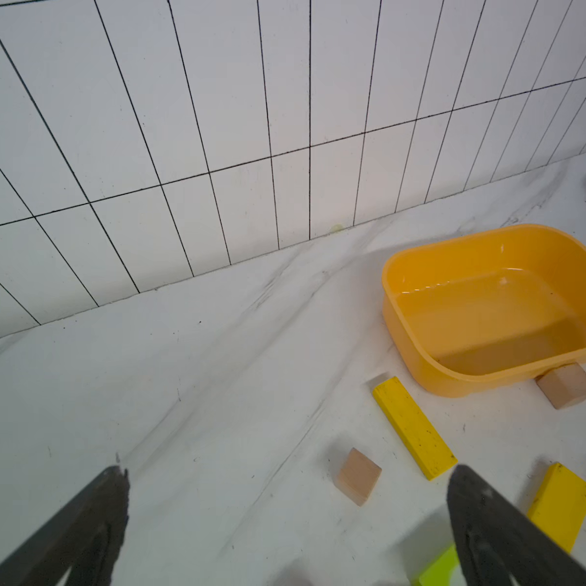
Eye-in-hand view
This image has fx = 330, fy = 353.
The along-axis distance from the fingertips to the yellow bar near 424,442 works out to 0.154 meters.
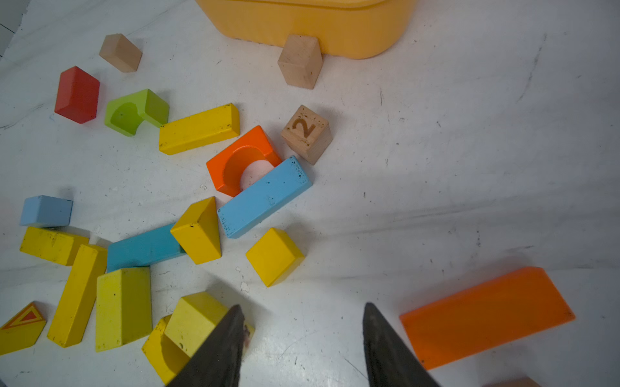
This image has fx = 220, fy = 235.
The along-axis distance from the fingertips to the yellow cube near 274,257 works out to 0.062 meters.
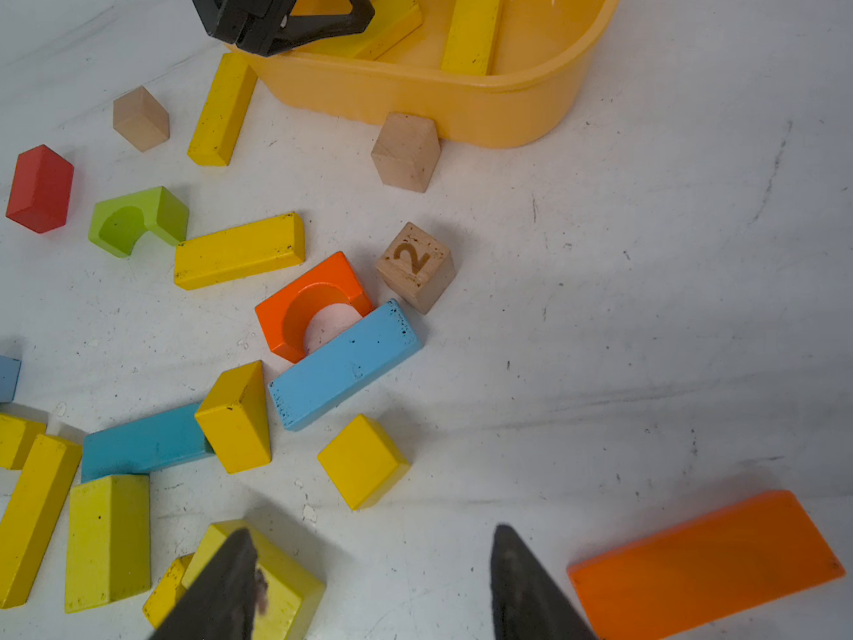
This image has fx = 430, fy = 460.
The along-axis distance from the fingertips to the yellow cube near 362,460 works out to 0.090 meters.
